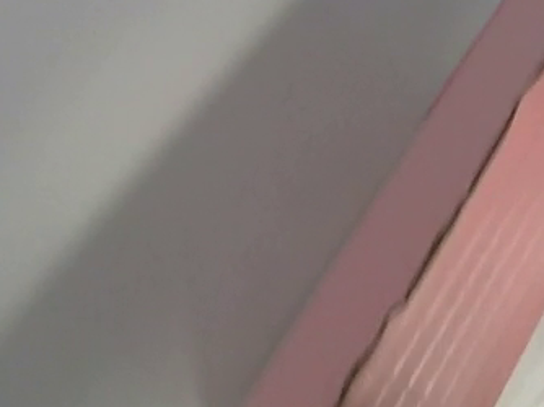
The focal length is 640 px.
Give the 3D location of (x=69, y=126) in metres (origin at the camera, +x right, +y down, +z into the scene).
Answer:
(-0.079, -0.030, 0.253)

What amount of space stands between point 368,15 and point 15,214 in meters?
0.161

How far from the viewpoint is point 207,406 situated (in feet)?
0.734

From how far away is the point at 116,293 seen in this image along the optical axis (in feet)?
0.770

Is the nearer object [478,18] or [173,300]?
[173,300]

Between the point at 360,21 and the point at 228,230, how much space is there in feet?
0.339

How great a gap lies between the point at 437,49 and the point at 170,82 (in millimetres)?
110

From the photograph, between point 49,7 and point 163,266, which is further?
point 49,7

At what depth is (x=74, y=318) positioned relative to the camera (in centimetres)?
23.2

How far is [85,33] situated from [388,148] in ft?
0.427

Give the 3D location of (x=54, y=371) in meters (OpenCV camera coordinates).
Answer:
(-0.078, 0.060, 0.226)

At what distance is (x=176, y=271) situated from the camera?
0.779ft

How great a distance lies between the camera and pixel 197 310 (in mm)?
233

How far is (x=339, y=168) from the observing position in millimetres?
250

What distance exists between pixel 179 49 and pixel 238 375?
0.131 meters

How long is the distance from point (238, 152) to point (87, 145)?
0.192ft

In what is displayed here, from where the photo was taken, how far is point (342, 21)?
26.8 cm

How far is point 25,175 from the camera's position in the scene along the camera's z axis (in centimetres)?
24.7

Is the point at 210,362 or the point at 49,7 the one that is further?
the point at 49,7

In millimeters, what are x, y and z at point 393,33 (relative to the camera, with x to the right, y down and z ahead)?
(50, -70, 267)

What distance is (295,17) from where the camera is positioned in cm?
26.8
